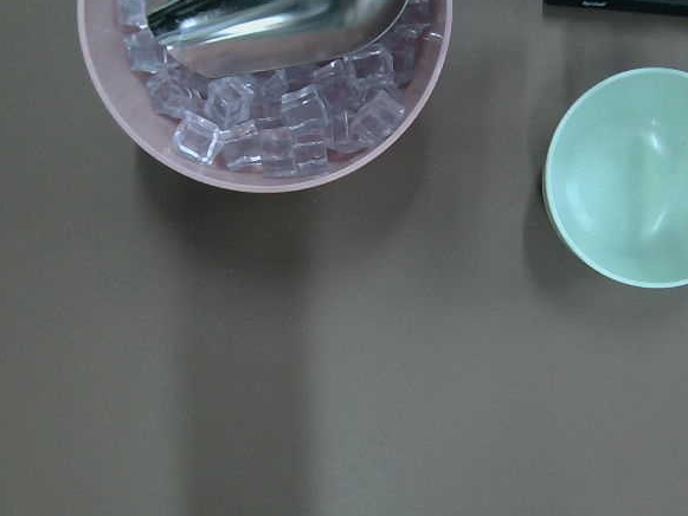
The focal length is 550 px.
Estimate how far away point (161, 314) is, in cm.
38.8
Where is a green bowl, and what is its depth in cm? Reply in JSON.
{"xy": [649, 178], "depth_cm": 38.7}
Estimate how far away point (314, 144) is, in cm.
33.8
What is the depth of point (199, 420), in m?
0.387
